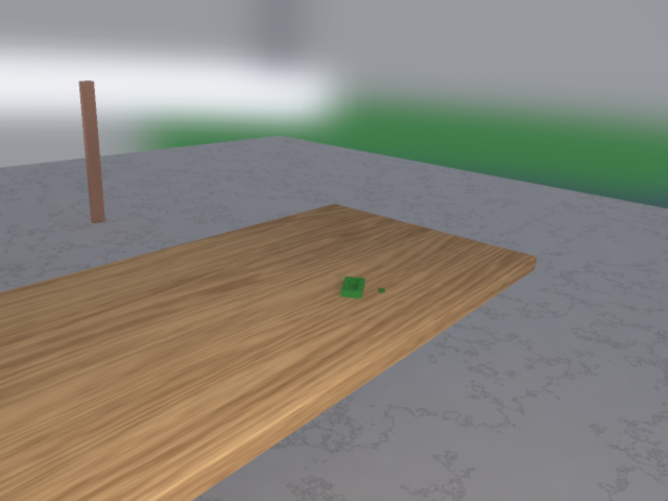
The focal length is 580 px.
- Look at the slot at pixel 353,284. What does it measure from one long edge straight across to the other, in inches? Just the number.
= 0.7
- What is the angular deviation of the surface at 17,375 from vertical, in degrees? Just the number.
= 90
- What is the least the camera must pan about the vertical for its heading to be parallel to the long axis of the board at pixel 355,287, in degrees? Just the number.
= 7
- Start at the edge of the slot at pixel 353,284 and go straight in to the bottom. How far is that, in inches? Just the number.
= 0.3
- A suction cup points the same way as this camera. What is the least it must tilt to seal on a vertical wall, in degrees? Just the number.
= 19
